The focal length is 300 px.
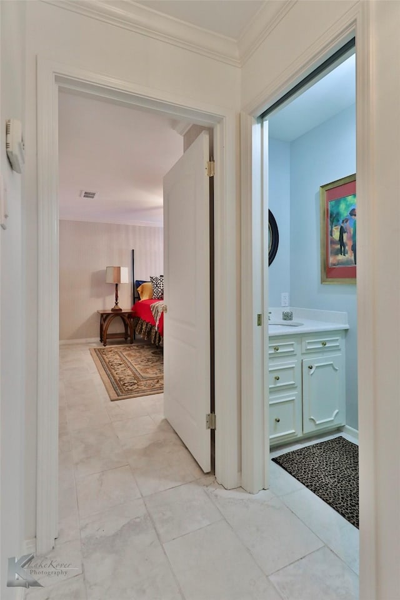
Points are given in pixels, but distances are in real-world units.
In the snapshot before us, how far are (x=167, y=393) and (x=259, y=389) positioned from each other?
1097 mm

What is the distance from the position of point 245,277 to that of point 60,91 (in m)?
1.27

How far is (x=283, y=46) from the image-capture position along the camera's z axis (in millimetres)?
1412

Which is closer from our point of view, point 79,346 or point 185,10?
point 185,10

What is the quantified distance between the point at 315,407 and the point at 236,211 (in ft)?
5.00

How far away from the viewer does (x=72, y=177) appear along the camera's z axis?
12.2ft

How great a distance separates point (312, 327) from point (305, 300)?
626 millimetres

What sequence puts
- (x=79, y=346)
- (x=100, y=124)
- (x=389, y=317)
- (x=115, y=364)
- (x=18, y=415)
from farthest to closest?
(x=79, y=346) → (x=115, y=364) → (x=100, y=124) → (x=18, y=415) → (x=389, y=317)

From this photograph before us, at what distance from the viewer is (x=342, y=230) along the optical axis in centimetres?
245

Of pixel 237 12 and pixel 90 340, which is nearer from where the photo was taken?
pixel 237 12

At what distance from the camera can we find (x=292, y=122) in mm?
2586

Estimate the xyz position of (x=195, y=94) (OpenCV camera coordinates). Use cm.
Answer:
(-2, -111, 163)

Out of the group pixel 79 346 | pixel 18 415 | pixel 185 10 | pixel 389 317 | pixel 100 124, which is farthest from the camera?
pixel 79 346

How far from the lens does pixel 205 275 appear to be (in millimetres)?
1813

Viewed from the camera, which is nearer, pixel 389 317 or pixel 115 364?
pixel 389 317

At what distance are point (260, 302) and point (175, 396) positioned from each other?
3.74 feet

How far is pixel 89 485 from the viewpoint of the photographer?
5.75 ft

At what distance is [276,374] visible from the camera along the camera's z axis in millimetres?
2061

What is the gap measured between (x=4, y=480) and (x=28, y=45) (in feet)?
5.46

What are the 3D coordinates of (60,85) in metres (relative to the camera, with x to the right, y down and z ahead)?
(-0.64, -0.99, 1.40)

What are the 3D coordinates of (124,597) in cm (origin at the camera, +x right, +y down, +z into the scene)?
(-28, 109, 111)

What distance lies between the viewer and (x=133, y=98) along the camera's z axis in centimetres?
152

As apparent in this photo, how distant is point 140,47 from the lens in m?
1.51
